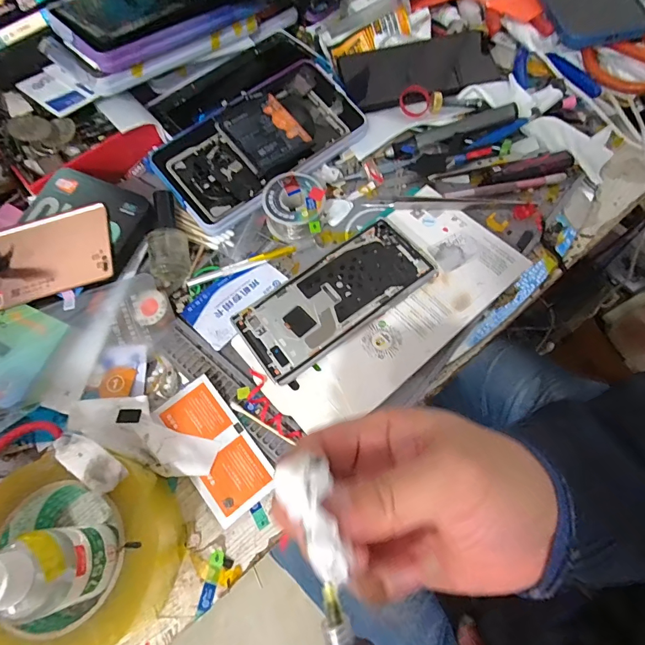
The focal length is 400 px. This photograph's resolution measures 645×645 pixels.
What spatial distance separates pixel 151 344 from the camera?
1.087 ft

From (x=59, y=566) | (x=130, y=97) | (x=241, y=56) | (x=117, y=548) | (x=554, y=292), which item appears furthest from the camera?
(x=554, y=292)

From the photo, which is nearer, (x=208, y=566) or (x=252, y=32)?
(x=208, y=566)

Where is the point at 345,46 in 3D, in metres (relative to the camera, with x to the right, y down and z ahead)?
(0.026, -0.302, 0.437)

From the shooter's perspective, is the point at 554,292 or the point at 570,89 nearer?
the point at 570,89

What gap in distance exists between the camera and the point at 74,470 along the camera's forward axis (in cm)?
24.3

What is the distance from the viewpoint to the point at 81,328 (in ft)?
1.04

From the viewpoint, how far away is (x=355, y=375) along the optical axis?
303 mm

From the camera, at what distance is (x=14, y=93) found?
0.40m

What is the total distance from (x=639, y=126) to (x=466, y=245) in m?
0.23

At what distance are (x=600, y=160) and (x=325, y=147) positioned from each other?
0.26 metres

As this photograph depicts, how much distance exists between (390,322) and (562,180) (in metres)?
0.22

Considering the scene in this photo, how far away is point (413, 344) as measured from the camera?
31.2 centimetres

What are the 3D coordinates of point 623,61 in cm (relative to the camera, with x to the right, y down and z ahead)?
(30.8, -26.7, 40.8)

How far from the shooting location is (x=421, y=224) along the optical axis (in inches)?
14.13

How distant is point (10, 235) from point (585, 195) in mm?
511

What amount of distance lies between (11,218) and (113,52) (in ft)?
0.57

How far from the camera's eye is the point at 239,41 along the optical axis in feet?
1.38

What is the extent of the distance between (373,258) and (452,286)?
0.07m

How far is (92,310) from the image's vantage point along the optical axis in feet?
1.05

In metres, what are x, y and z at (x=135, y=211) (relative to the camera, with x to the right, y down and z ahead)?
(-0.160, -0.095, 0.342)

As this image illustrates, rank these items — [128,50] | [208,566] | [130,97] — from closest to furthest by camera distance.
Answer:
[208,566], [128,50], [130,97]

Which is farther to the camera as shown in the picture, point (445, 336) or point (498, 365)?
point (498, 365)
